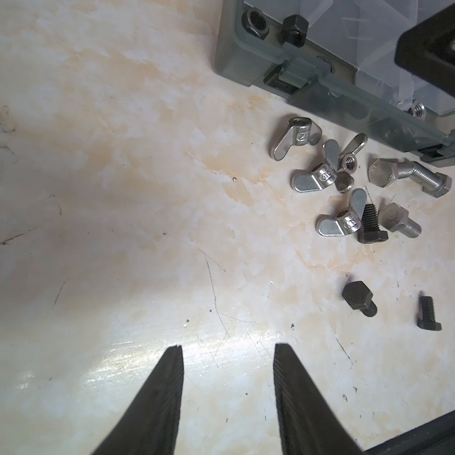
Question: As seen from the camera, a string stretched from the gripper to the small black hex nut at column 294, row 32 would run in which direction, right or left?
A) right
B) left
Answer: A)

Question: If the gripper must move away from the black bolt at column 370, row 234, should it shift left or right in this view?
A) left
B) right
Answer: A)

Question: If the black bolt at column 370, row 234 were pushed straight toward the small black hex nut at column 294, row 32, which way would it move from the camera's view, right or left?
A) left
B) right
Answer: A)

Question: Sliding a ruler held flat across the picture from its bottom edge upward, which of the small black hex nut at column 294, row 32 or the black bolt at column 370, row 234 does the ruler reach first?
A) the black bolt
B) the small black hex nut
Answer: A)

